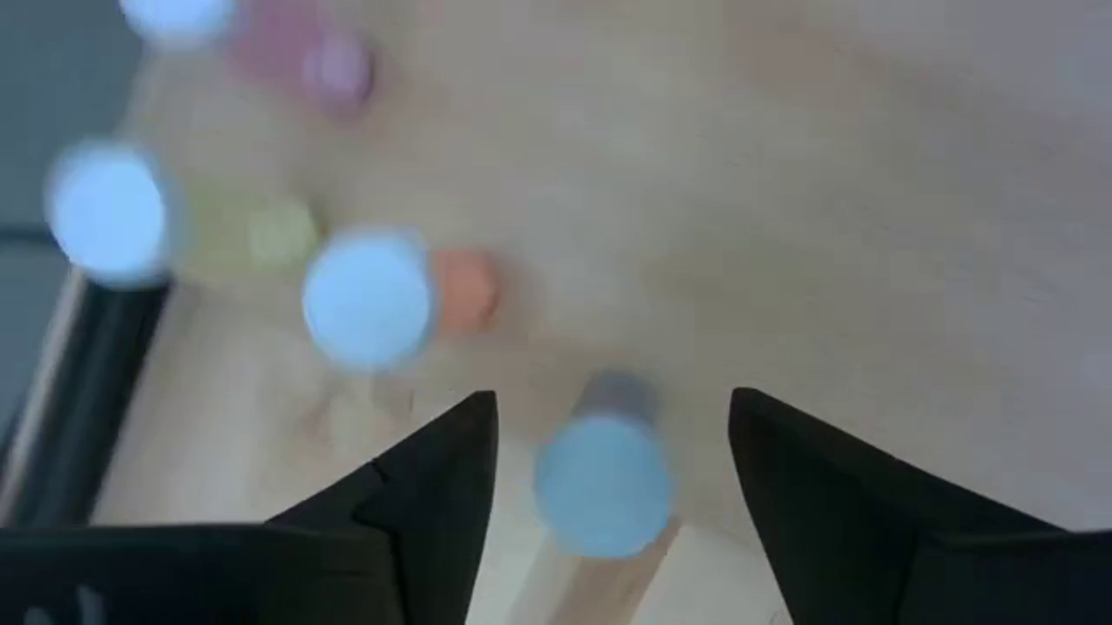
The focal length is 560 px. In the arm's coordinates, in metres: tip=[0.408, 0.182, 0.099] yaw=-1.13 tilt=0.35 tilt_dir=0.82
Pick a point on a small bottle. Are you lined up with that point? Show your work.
Small bottle: at (600, 480)
Going straight down, the gripper lands at: (613, 416)
Offset right in the image ≈ -0.002 m
Offset up in the image ≈ -0.011 m
Image right, in the arm's axes = (cos(yaw), sin(yaw)) = (cos(-1.13), sin(-1.13)) = (0.427, -0.904)
Image up, in the arm's axes = (-sin(yaw), cos(yaw)) = (0.904, 0.427)
Move = offset right · image right + offset up · image up = -0.002 · (0.427, -0.904) + (-0.011) · (0.904, 0.427) = (-0.011, -0.003) m
New position = tip + move = (0.408, 0.182) + (-0.011, -0.003) = (0.397, 0.179) m
Length of the move = √((-0.011)² + (-0.003)²) = 0.011 m
Lined up (within 0.02 m)? 0.011 < 0.02, so yes
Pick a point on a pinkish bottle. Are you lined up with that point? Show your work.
Pinkish bottle: at (291, 46)
Going straight down, the gripper lands at: (613, 416)
Offset right in the image ≈ -0.077 m
Offset up in the image ≈ 0.083 m
Image right, in the arm's axes = (cos(yaw), sin(yaw)) = (cos(-1.13), sin(-1.13)) = (0.427, -0.904)
Image up, in the arm's axes = (-sin(yaw), cos(yaw)) = (0.904, 0.427)
Move = offset right · image right + offset up · image up = -0.077 · (0.427, -0.904) + 0.083 · (0.904, 0.427) = (0.042, 0.105) m
New position = tip + move = (0.408, 0.182) + (0.042, 0.105) = (0.450, 0.287) m
Length of the move = √(0.042² + 0.105²) = 0.113 m
Lined up (within 0.02 m)? 0.113 ≥ 0.02, so no
